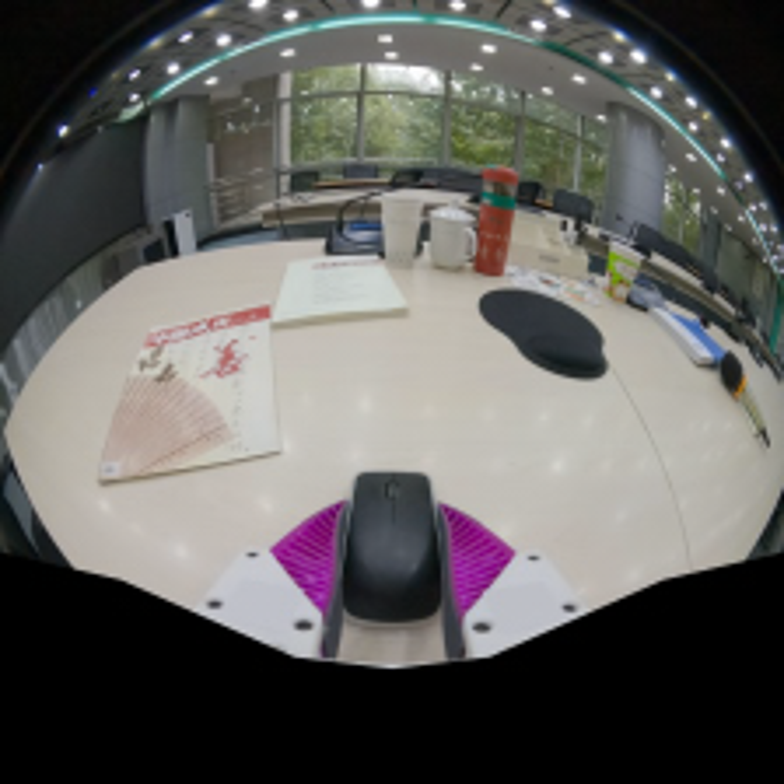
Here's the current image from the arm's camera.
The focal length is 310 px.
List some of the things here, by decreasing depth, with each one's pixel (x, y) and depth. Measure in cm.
1. white paper booklet: [547, 285]; 54.5 cm
2. white cup: [453, 239]; 50.4 cm
3. white cup: [400, 218]; 48.2 cm
4. red tumbler: [495, 225]; 47.9 cm
5. white paper booklet: [351, 285]; 45.4 cm
6. black mouse pad: [558, 337]; 36.4 cm
7. white paper booklet: [197, 393]; 27.6 cm

